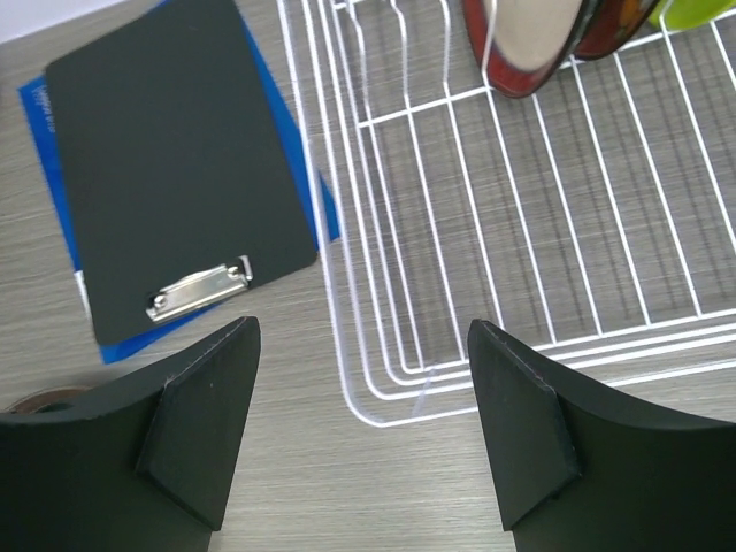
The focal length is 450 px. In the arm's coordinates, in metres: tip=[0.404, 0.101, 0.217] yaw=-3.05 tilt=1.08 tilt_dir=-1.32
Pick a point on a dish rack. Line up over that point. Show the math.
Dish rack: pixel (506, 230)
Spot straight below the gripper: (438, 346)
Error right in the image ≈ 0.053 m
Error up in the image ≈ 0.087 m
Image right, in the arm's axes = (cos(yaw), sin(yaw)) = (cos(-3.05), sin(-3.05)) = (-0.996, -0.091)
Image up, in the arm's axes = (-sin(yaw), cos(yaw)) = (0.091, -0.996)
Move = error right × image right + error up × image up = 0.053 × (-0.996, -0.091) + 0.087 × (0.091, -0.996) = (-0.045, -0.091) m
Target = tip + move = (0.404, 0.101) + (-0.045, -0.091) = (0.359, 0.010) m
Distance to move = √((-0.045)² + (-0.091)²) = 0.102 m
Lined up to begin with (within 0.02 m)? 0.102 ≥ 0.02, so no
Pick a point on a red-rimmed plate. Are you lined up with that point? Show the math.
Red-rimmed plate: pixel (529, 40)
Spot straight below the gripper: (438, 346)
Error right in the image ≈ 0.071 m
Error up in the image ≈ 0.190 m
Image right, in the arm's axes = (cos(yaw), sin(yaw)) = (cos(-3.05), sin(-3.05)) = (-0.996, -0.091)
Image up, in the arm's axes = (-sin(yaw), cos(yaw)) = (0.091, -0.996)
Move = error right × image right + error up × image up = 0.071 × (-0.996, -0.091) + 0.190 × (0.091, -0.996) = (-0.053, -0.196) m
Target = tip + move = (0.404, 0.101) + (-0.053, -0.196) = (0.351, -0.095) m
Distance to move = √((-0.053)² + (-0.196)²) = 0.203 m
Lined up (within 0.02 m)? 0.203 ≥ 0.02, so no
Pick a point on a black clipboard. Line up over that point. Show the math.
Black clipboard: pixel (173, 161)
Spot straight below the gripper: (438, 346)
Error right in the image ≈ -0.236 m
Error up in the image ≈ 0.166 m
Image right, in the arm's axes = (cos(yaw), sin(yaw)) = (cos(-3.05), sin(-3.05)) = (-0.996, -0.091)
Image up, in the arm's axes = (-sin(yaw), cos(yaw)) = (0.091, -0.996)
Move = error right × image right + error up × image up = -0.236 × (-0.996, -0.091) + 0.166 × (0.091, -0.996) = (0.250, -0.144) m
Target = tip + move = (0.404, 0.101) + (0.250, -0.144) = (0.654, -0.043) m
Distance to move = √(0.250² + (-0.144)²) = 0.289 m
Lined up to begin with (within 0.02 m)? 0.289 ≥ 0.02, so no
